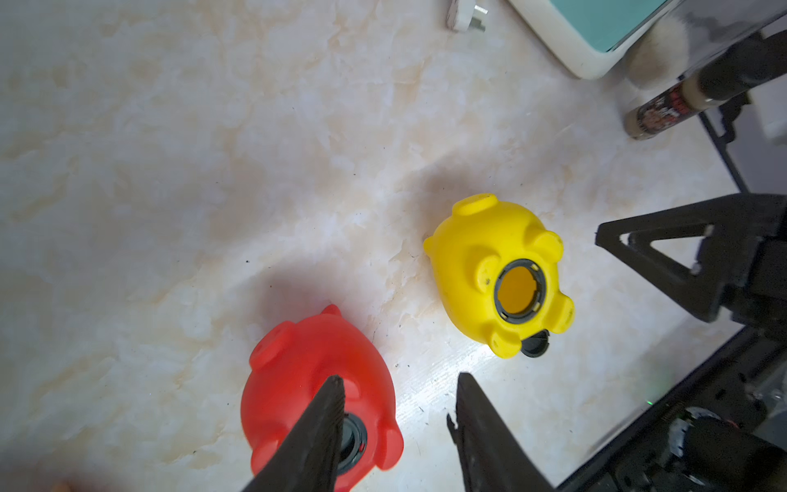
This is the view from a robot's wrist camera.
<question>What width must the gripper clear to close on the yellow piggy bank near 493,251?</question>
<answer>Just about 96 millimetres.</answer>
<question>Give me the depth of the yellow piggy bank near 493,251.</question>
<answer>196 millimetres, roughly.</answer>
